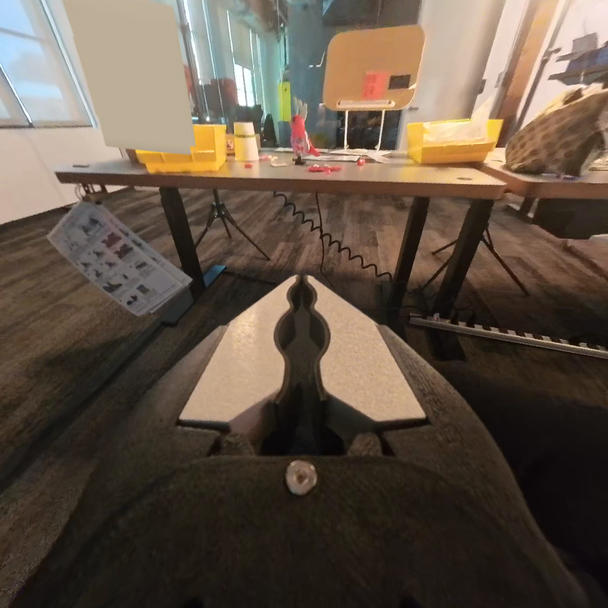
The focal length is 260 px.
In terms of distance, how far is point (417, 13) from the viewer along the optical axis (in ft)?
10.92

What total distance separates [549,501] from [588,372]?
110.5 centimetres

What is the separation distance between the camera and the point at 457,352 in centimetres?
103.1

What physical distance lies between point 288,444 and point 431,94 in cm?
488.8

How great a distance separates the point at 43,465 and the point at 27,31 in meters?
3.98

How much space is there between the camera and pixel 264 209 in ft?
9.21

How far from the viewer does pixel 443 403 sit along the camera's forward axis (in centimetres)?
6.8

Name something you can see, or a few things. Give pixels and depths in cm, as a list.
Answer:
- counter (329,179): 62.5 cm
- hanging printed sheet (115,260): 100.4 cm
- tabletop (279,176): 66.6 cm

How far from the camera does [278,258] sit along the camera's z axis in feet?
5.88

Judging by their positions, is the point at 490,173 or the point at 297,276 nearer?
the point at 297,276

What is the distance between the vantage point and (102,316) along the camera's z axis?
1287 mm

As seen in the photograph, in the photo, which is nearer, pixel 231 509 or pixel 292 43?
pixel 231 509

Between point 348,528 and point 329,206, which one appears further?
point 329,206

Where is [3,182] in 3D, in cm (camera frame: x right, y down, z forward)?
(-269.6, -108.5, 228.5)

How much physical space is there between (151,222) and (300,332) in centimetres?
217.3

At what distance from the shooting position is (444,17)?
3224mm

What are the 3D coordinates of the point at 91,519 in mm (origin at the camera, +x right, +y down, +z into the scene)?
(-40, 40, 48)

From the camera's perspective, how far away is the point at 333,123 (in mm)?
4995
